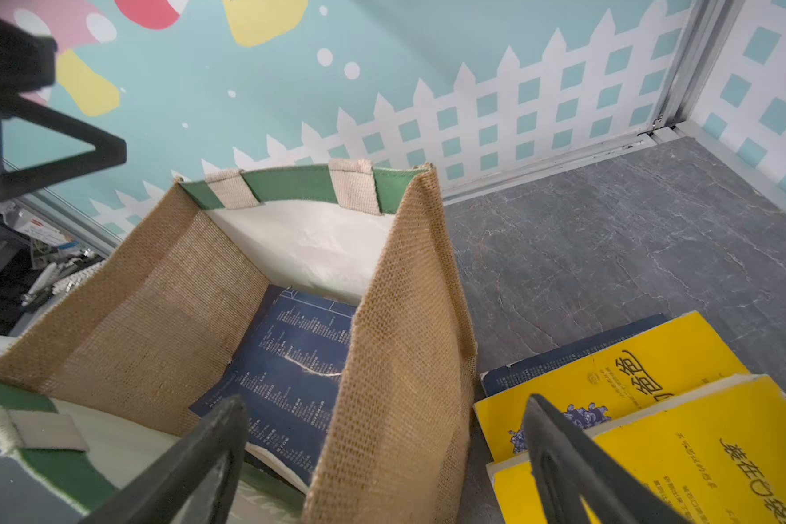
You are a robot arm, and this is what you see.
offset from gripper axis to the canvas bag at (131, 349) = left: 20.0 cm / down: 8.2 cm
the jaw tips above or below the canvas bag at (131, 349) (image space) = below
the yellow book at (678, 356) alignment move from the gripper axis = right: 23.9 cm / down: 9.5 cm
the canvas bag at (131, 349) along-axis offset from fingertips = 11.1 cm
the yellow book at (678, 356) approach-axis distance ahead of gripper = 12.1 cm
